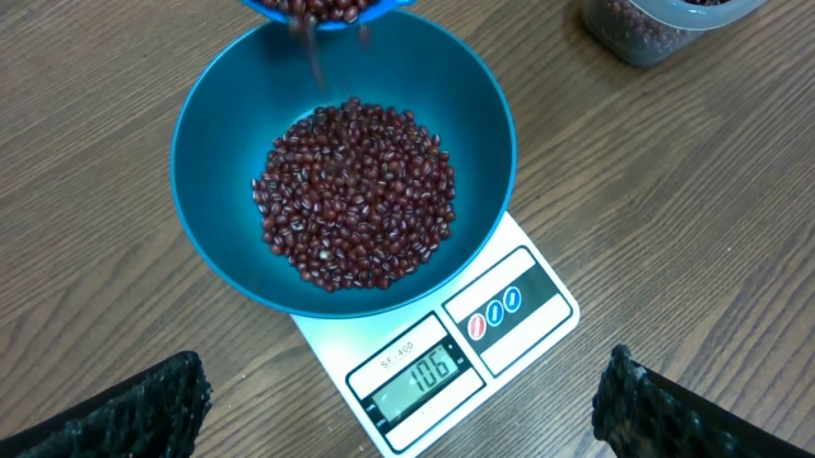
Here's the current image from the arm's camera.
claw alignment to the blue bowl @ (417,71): Right 5 millimeters; up 48 millimeters.
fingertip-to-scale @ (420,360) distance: 165 millimeters.
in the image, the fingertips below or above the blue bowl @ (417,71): Below.
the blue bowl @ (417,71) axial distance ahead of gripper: 196 millimeters.
